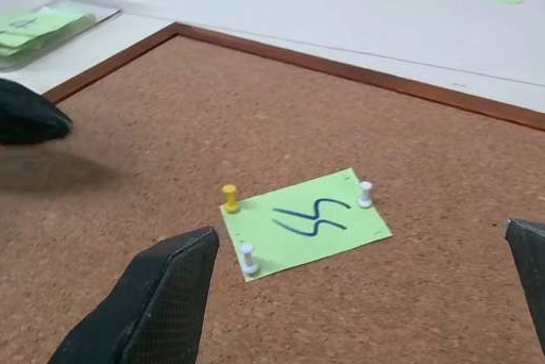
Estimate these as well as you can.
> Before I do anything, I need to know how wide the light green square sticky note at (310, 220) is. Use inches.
2.6 inches, roughly.
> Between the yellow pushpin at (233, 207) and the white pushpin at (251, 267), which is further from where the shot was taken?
The yellow pushpin is the farther one.
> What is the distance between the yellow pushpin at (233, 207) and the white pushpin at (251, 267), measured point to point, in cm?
Straight line: 4.1 centimetres.
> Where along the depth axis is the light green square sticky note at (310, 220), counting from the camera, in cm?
The camera is 21.4 centimetres from the light green square sticky note at (310, 220).
